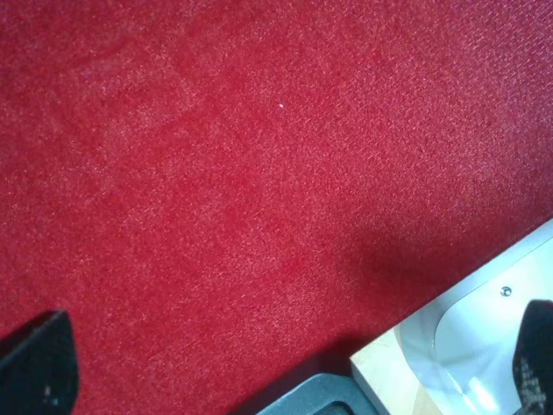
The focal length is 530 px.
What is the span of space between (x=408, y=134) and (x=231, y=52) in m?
0.109

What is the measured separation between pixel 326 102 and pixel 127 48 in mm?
112

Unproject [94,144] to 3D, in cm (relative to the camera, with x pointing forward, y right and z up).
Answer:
(29.0, -9.9, 3.4)

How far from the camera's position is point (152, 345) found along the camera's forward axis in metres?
0.295

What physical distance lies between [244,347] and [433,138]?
158mm

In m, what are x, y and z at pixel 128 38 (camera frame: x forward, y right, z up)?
(0.288, -0.080, 0.091)

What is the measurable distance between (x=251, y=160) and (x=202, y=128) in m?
0.032

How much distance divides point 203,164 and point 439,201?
13.4 centimetres

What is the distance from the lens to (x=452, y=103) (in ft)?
0.991

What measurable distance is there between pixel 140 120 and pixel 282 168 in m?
0.082

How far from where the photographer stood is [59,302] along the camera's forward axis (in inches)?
11.49

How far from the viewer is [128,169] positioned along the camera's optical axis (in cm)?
29.1

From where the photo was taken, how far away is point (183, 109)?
29.2 centimetres

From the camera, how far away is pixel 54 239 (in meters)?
0.291

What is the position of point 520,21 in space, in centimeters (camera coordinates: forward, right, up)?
(30.3, 13.7, 10.5)

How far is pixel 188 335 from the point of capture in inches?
11.67

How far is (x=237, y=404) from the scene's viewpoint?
0.300 metres

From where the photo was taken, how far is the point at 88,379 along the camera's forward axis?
0.293m
